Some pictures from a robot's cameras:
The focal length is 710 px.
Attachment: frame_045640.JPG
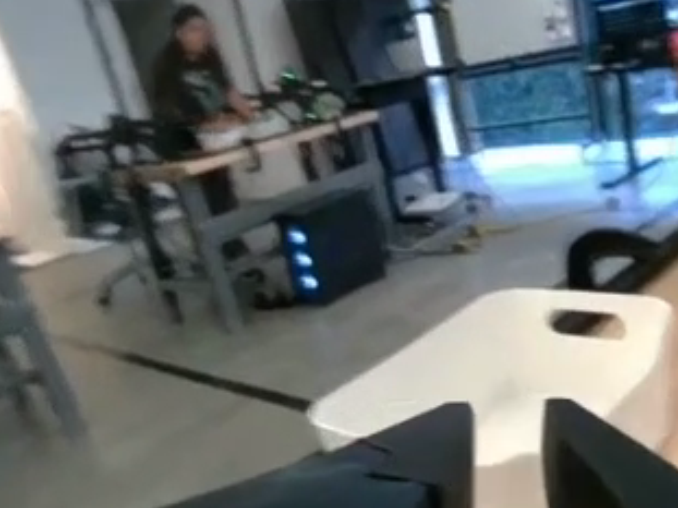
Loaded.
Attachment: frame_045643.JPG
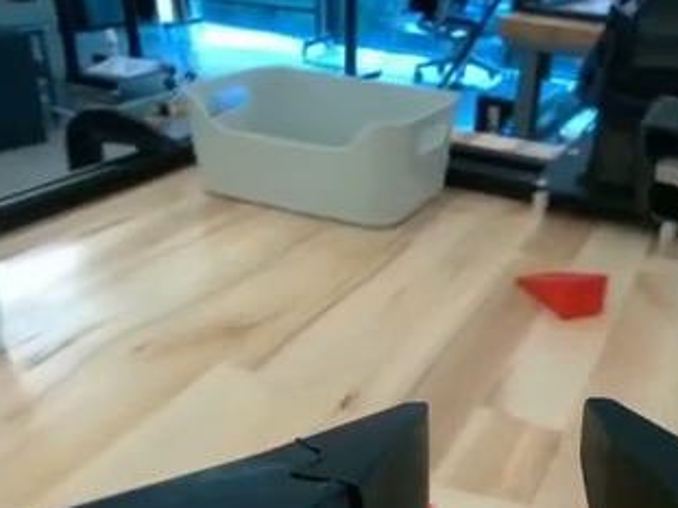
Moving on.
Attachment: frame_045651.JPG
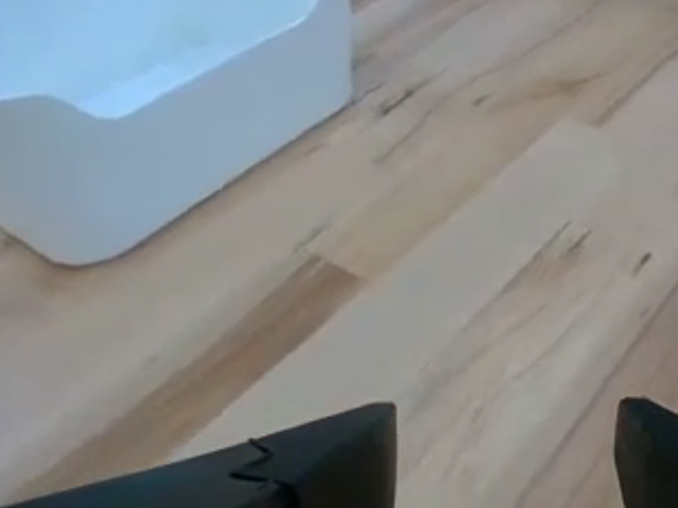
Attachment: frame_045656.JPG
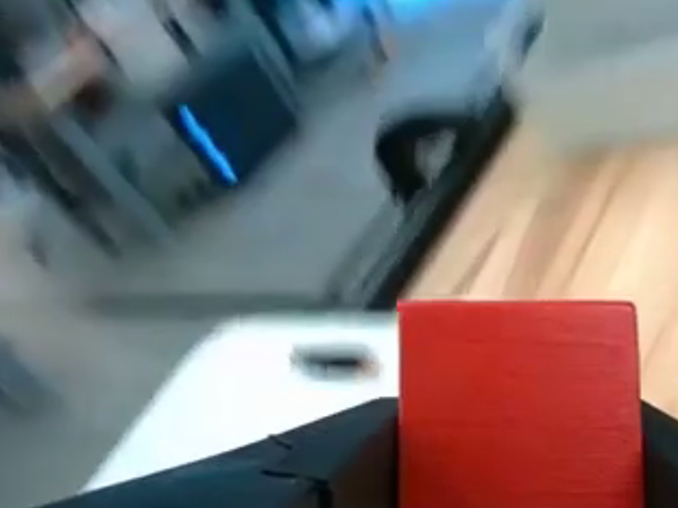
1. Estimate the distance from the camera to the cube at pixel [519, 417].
0.09 meters
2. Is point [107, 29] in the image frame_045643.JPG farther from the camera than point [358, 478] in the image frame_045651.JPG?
Yes
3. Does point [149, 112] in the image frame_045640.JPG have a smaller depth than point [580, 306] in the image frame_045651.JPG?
No
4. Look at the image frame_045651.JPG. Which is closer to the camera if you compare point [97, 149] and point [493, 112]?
Point [97, 149]
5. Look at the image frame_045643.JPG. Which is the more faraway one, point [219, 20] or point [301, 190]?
Point [219, 20]
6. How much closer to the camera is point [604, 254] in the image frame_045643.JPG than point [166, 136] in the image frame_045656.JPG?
3.17 meters
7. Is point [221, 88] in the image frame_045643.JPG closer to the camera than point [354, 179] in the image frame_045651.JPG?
No
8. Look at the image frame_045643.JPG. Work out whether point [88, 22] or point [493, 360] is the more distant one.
Point [88, 22]
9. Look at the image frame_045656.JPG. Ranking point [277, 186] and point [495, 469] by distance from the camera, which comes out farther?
Point [277, 186]
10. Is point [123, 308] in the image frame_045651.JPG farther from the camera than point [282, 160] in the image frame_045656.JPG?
No
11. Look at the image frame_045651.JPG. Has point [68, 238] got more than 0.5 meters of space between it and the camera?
No
